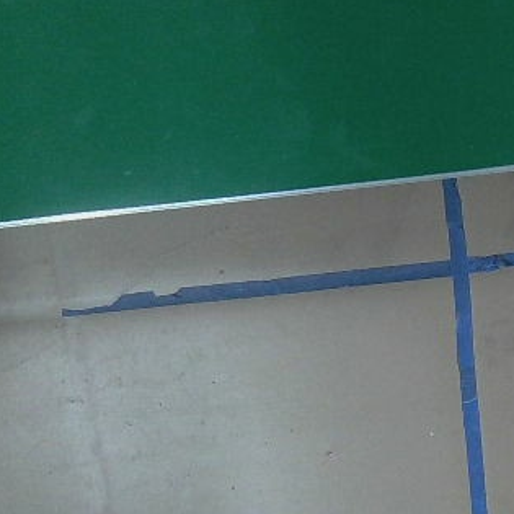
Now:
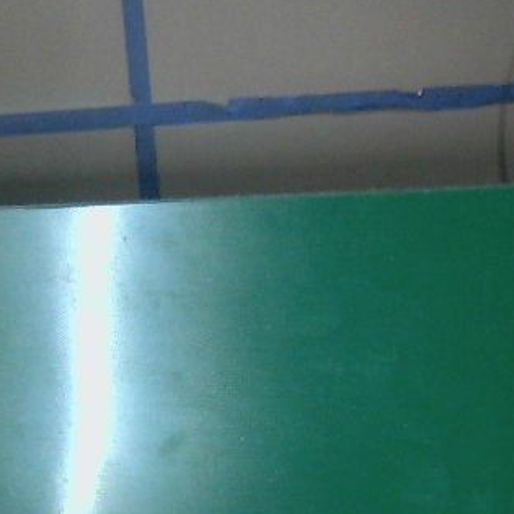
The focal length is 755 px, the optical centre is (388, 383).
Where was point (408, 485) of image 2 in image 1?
out of view
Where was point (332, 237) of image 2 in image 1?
out of view
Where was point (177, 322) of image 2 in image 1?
out of view
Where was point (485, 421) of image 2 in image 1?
out of view
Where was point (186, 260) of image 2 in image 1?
out of view
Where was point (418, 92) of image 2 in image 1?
out of view
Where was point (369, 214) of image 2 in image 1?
out of view
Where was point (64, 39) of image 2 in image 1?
out of view
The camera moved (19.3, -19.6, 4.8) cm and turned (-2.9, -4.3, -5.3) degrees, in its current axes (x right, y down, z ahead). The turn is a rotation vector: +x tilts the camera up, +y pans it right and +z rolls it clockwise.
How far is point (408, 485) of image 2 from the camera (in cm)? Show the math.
In image 1: out of view, so can't triangulate
Depth ~ 30.3 cm
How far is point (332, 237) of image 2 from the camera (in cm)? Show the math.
In image 1: out of view, so can't triangulate
Depth ~ 28.6 cm
